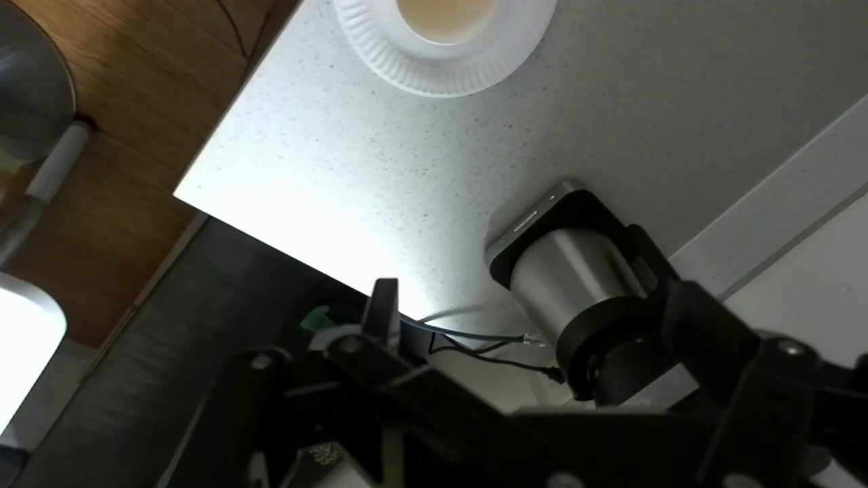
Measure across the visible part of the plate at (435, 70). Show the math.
Real span ~ 18.9 cm
Edge pixels: (354, 48), (533, 48)
Span in the image = 533 - 354 = 179 px
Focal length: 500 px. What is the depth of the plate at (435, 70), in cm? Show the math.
Depth = focal length * real span / span in the image = 500 * 18.9 / 179 = 52.8 cm
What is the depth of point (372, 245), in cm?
65.4
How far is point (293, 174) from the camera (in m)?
0.57
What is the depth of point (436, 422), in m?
0.08
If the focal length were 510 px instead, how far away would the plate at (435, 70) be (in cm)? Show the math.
Depth = focal length * real span / span in the image = 510 * 18.9 / 179 = 53.8 cm
